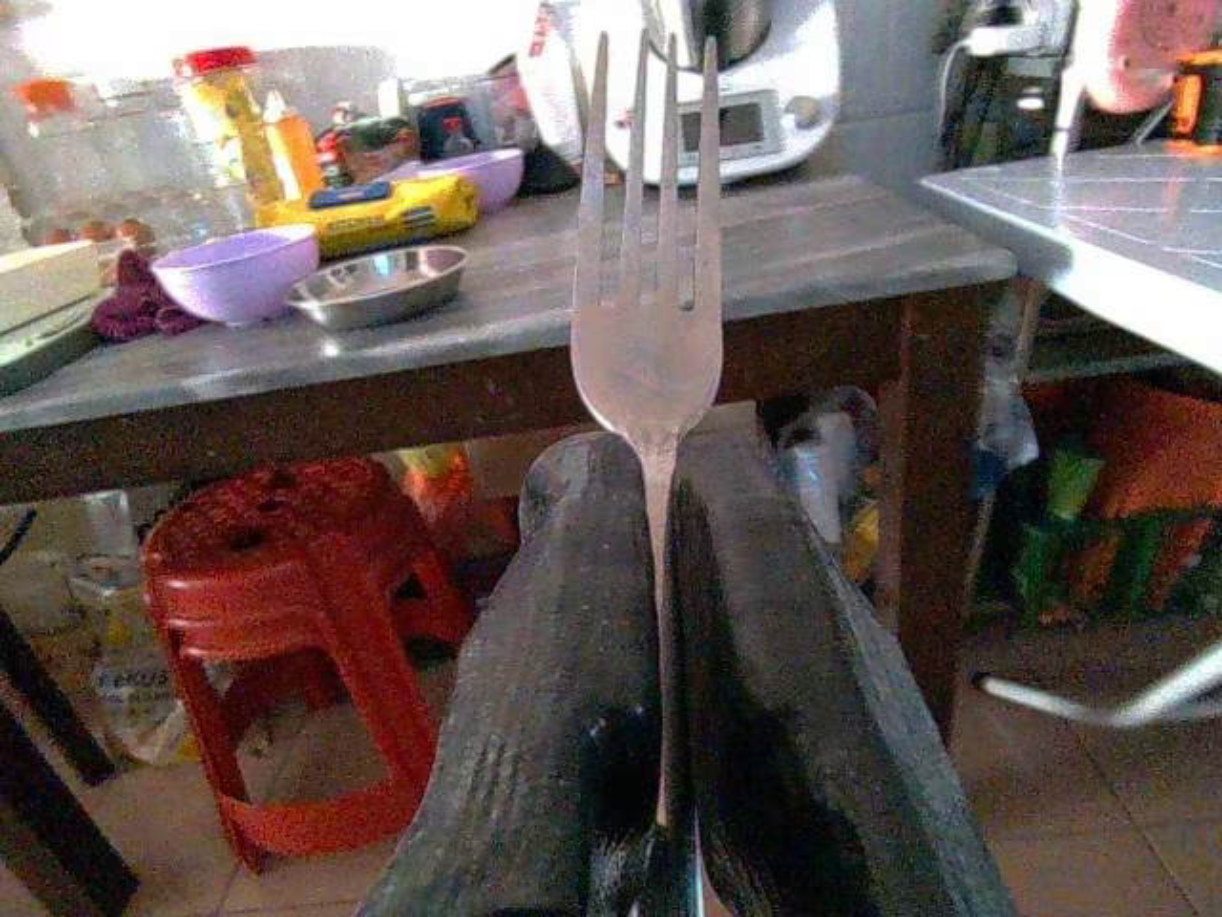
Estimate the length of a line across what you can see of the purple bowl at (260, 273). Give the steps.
Real span ≈ 12.4 cm
Edge pixels: (172, 298), (317, 258)
Span in the image = √((317 − 172)² + (298 − 258)²) = 150 px
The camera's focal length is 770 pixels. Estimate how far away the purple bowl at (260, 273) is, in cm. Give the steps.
Depth = focal length × real span ÷ span in the image = 770 × 12.4 ÷ 150 = 63.7 cm
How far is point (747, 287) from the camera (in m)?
0.549
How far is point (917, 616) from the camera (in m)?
0.703
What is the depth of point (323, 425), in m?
0.588
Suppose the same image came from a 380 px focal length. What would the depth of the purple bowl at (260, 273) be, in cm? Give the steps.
Depth = focal length × real span ÷ span in the image = 380 × 12.4 ÷ 150 = 31.4 cm
